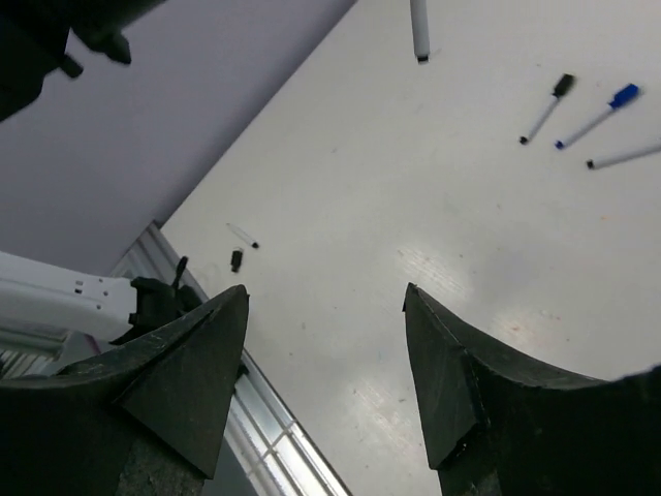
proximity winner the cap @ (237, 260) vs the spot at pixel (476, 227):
spot at pixel (476, 227)
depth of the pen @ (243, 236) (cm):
67
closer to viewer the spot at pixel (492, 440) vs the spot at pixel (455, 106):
spot at pixel (492, 440)
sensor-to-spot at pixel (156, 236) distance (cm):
77
